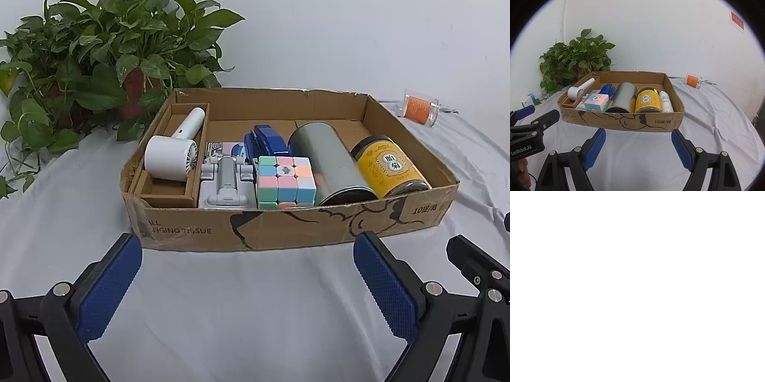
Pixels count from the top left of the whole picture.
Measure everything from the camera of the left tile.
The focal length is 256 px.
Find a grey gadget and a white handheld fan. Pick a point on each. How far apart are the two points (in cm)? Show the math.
Grey gadget: pixel (225, 183), depth ~ 27.4 cm
White handheld fan: pixel (171, 153), depth ~ 29.2 cm
Difference in the image plane ~ 7.3 cm
Depth difference = 29.2 - 27.4 = 1.8 cm
Straight-line distance = sqrt(difference in the image plane**2 + depth difference**2) = sqrt(7.3**2 + 1.8**2) = 7.5 cm
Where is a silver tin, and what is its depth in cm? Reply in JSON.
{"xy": [329, 161], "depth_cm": 28.2}
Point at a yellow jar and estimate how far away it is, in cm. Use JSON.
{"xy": [390, 168], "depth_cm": 26.3}
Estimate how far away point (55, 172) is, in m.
0.378
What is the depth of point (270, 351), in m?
0.172
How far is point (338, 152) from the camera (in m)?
0.301
